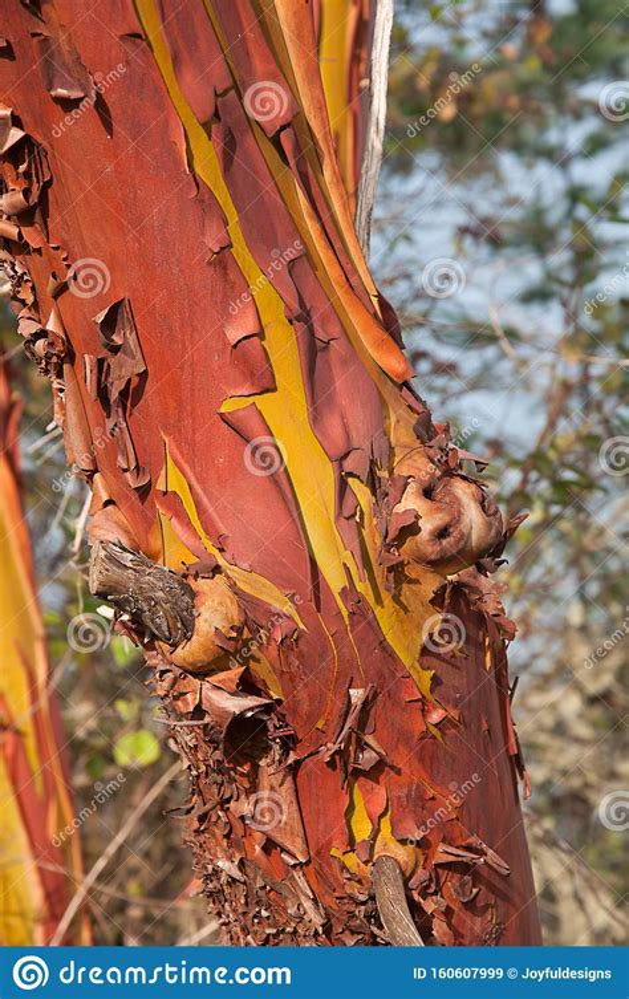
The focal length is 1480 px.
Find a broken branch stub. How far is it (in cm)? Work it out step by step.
Pixel: (393, 904)
Opposite edges: (380, 856), (406, 946)
Apparent span = sqrt((406 - 380)**2 + (946 - 856)**2) = 94 px
True span ~ 6.6 cm
Distance from the camera = focal length * true span / apparent span = 1480 * 6.6 / 94 = 103.9 cm
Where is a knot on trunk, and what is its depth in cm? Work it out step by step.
Pixel: (170, 606)
Opposite edges: (92, 556), (235, 649)
Apparent span = sqrt((235 - 92)**2 + (649 - 556)**2) = 171 px
True span ~ 11.8 cm
Distance from the camera = focal length * true span / apparent span = 1480 * 11.8 / 171 = 102.1 cm
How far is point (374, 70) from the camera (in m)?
1.368
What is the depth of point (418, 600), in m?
1.039
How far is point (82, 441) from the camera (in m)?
1.068
